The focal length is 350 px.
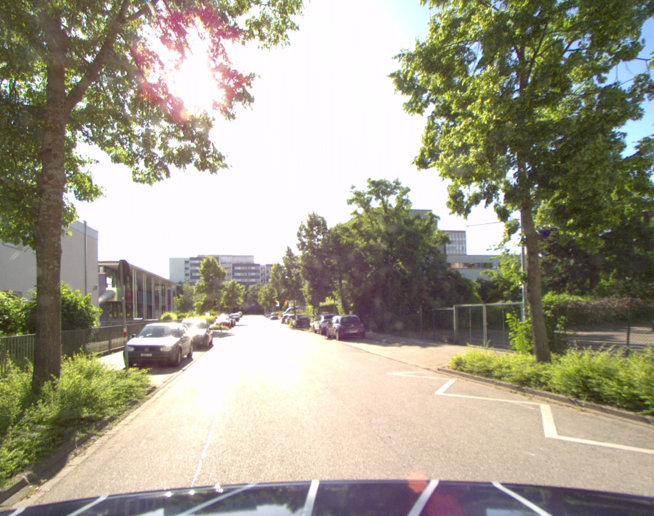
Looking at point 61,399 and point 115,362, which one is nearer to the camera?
point 61,399

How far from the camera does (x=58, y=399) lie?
15.9ft

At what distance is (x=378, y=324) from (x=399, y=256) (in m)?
5.22

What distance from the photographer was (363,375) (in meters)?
9.67

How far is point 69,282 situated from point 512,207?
24.5 meters

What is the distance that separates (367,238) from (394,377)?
18.5 m

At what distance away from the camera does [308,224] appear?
99.9 feet

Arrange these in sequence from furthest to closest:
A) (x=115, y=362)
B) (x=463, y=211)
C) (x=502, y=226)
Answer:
(x=115, y=362) > (x=463, y=211) > (x=502, y=226)

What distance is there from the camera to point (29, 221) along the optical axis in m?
5.24

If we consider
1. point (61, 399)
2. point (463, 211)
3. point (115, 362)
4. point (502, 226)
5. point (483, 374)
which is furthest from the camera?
point (115, 362)

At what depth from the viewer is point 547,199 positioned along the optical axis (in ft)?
20.2

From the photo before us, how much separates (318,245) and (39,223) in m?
26.4

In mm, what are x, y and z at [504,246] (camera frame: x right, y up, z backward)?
(4625, 248, -9453)

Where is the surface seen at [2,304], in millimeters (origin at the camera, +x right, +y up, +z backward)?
(-12045, -1716, -12611)

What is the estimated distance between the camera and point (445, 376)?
907 cm

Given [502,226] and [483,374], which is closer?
[483,374]

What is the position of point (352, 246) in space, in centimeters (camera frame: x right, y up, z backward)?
(213, 85, -2950)

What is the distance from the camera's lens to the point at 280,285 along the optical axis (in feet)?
148

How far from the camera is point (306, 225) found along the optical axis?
30880 mm

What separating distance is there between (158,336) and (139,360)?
3208 mm

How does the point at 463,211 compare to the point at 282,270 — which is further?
the point at 282,270

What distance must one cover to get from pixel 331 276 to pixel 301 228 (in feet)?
17.0

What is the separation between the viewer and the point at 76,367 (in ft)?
23.1
